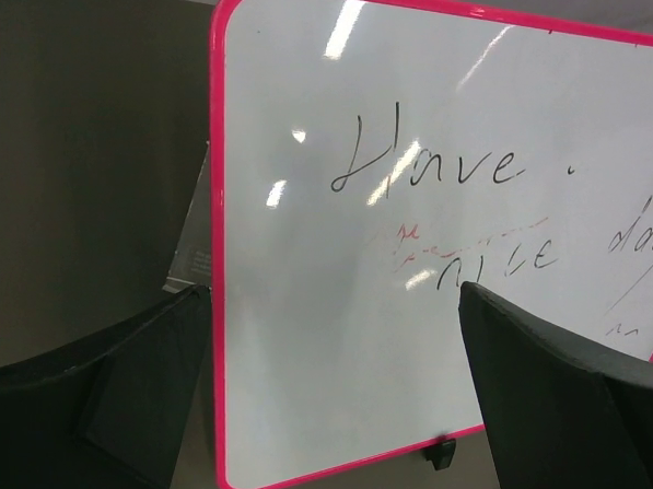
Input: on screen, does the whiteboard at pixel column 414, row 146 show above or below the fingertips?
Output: above
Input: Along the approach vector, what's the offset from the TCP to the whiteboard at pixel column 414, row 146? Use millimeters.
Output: 91 millimeters
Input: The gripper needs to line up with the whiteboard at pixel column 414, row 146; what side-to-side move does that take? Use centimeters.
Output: right 4.0 centimeters
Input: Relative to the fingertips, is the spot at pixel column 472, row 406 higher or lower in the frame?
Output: lower
